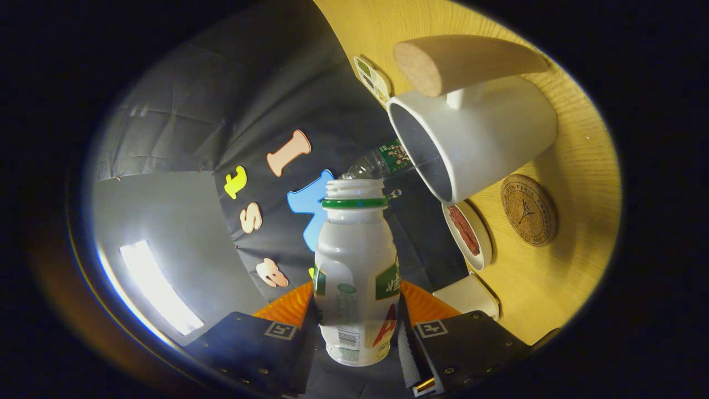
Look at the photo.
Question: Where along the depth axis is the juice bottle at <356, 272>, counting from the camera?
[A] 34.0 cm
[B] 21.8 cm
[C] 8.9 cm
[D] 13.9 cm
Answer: C

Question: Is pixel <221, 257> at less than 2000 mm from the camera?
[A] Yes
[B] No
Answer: A

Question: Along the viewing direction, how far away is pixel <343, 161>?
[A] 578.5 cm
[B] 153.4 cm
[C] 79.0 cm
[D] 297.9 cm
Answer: C

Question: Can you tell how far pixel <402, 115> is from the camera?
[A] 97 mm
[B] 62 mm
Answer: A

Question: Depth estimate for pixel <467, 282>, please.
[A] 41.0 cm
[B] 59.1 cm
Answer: A

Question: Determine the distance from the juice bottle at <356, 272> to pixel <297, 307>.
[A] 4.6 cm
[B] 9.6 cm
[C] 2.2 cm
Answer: A

